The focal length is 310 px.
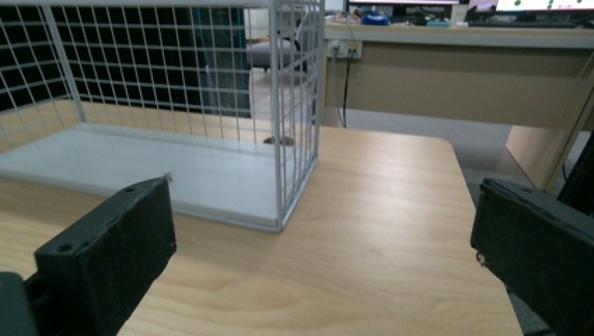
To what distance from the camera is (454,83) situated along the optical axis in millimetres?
1473

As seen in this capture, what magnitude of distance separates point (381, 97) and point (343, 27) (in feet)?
1.31

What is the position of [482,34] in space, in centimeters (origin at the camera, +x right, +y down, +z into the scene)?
(83.0, -59.9, 134.0)

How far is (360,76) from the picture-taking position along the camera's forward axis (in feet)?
5.17

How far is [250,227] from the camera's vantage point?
29.0cm

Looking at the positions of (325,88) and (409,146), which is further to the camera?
(325,88)

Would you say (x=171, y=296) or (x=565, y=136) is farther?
(x=565, y=136)

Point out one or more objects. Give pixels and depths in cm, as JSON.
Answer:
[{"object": "wooden desk", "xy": [454, 77], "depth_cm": 146.2}]

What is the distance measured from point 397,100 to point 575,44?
729 mm

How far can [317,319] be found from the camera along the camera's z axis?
0.21m

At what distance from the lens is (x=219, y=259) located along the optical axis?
25.5 centimetres

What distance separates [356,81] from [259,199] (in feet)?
4.66

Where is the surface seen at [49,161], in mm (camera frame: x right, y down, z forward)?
(-317, -9, 388)

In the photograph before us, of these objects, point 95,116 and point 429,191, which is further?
point 95,116

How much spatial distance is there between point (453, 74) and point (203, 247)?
1547mm

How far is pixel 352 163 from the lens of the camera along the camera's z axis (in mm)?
401

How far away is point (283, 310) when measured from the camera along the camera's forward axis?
8.41 inches

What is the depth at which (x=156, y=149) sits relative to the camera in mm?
410
